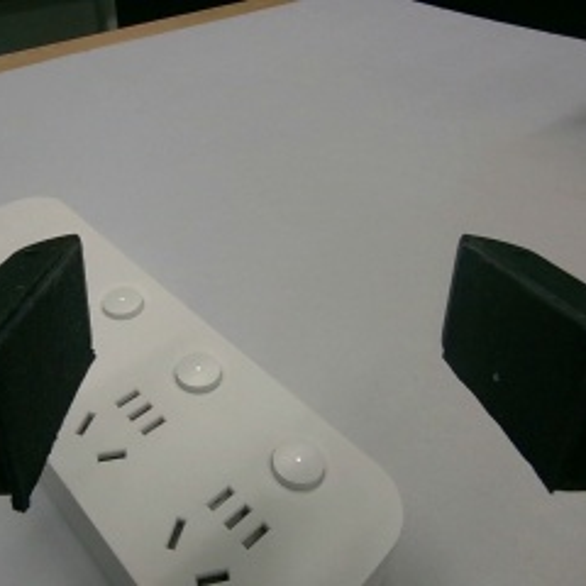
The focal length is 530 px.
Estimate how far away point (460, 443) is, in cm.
18.7
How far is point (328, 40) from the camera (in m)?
0.535
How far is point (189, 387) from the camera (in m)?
0.164
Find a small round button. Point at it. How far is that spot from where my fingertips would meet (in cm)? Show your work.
Where the fingertips would meet: at (255, 270), depth ~ 10.8 cm
Small round button: at (299, 460), depth ~ 14.7 cm
Ahead = object depth - fingertip depth = 14.7 - 10.8 = 3.9 cm
Right of the fingertips ~ 1.4 cm
Down from the fingertips ~ 5.1 cm
Distance = sqrt(ahead**2 + right**2 + down**2) = sqrt(3.9**2 + 1.4**2 + 5.1**2) = 6.6 cm
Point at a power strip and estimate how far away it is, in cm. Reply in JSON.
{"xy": [211, 489], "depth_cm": 13.9}
